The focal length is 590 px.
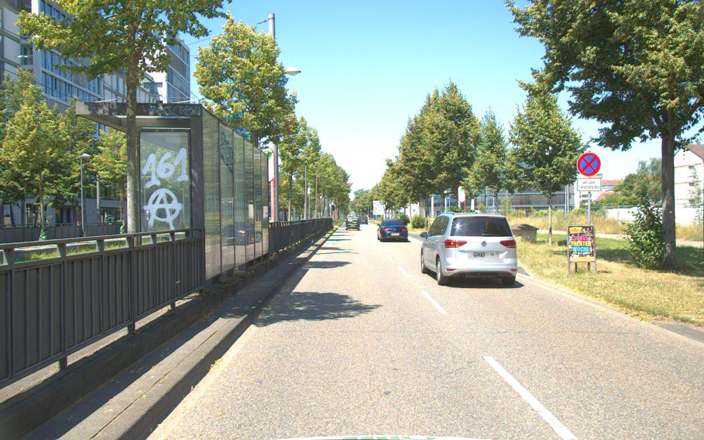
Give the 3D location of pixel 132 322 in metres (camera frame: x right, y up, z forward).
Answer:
(-2.24, -1.01, 5.87)

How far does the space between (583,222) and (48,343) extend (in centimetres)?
4824

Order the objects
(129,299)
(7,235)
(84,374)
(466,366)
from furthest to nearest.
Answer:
(7,235)
(466,366)
(129,299)
(84,374)

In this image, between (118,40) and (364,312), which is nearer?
(118,40)

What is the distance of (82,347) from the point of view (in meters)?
4.79

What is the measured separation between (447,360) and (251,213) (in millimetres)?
7650

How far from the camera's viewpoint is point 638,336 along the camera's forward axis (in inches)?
317

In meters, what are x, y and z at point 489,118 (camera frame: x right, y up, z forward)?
(8.41, 5.99, 37.88)

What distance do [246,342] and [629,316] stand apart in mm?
6171

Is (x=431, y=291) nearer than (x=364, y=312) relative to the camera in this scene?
No

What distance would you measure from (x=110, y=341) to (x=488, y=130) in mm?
34618

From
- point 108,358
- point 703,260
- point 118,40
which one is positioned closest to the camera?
point 108,358

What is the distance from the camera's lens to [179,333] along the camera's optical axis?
6.93 metres

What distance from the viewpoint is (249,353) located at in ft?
22.3

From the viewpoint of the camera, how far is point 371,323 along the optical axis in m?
8.84

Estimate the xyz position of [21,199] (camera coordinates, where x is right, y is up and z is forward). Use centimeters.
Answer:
(-2715, 129, 4772)

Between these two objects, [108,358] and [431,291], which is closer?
[108,358]

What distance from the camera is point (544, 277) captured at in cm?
1496

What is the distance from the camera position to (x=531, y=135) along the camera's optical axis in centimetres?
2803

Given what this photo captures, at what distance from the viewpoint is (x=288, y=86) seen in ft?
60.5

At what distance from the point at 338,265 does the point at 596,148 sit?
10814mm

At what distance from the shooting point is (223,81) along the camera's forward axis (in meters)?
17.5

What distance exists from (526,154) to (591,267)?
467 inches
